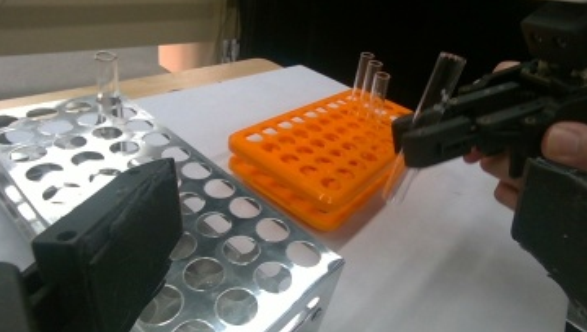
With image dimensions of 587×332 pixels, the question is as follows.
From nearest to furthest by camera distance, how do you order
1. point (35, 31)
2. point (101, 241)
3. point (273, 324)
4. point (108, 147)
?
point (101, 241), point (273, 324), point (108, 147), point (35, 31)

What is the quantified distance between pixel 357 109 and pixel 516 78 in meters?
0.214

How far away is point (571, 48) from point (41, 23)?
163.9 cm

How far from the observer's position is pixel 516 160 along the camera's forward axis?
206 millimetres

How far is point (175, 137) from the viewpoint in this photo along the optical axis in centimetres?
26.5

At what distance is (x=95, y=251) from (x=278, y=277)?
0.401ft

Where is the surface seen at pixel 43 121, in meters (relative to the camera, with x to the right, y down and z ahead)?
(-0.174, -0.031, 0.252)

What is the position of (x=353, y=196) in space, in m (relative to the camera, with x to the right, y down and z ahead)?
(0.051, 0.026, 0.298)

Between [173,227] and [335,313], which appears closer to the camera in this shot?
[173,227]

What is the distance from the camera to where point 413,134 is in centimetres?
20.0

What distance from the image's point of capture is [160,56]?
2193 mm

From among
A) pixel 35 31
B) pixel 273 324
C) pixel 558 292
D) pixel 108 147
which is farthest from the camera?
pixel 35 31

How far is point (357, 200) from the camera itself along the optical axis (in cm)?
31.8

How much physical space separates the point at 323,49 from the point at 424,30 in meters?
0.423

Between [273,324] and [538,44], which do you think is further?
[538,44]

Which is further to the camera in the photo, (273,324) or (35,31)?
(35,31)

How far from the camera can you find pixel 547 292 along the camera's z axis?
29.4 cm

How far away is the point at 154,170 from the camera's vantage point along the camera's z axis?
8.5cm

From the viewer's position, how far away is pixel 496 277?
0.983 feet

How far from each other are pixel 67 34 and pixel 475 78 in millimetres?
1495

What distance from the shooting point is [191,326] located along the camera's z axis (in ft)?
0.484

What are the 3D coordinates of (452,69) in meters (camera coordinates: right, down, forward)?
(0.089, -0.054, 0.193)

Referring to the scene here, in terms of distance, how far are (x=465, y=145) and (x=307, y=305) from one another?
124 mm
